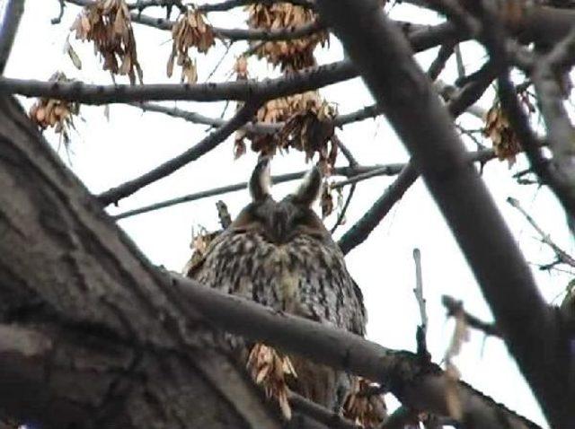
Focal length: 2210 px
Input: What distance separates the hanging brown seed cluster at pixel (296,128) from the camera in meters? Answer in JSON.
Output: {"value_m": 2.67}
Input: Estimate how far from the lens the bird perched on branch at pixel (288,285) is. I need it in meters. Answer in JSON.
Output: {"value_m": 3.31}
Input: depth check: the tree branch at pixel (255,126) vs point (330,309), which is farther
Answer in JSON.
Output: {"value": "point (330,309)"}
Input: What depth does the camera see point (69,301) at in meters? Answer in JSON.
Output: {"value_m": 1.60}
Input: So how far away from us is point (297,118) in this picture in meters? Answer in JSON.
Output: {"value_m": 2.66}
